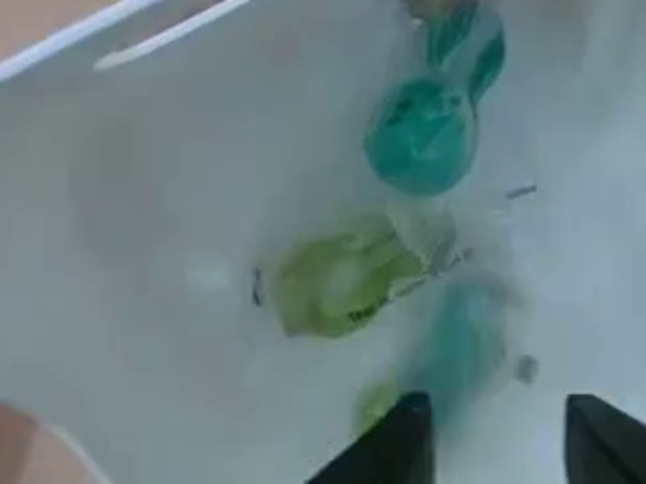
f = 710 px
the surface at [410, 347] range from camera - 0.179 m
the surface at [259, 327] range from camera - 0.170 m
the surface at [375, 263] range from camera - 0.169 m
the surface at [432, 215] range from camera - 0.169 m
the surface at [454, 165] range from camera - 0.161 m
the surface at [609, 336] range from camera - 0.182 m
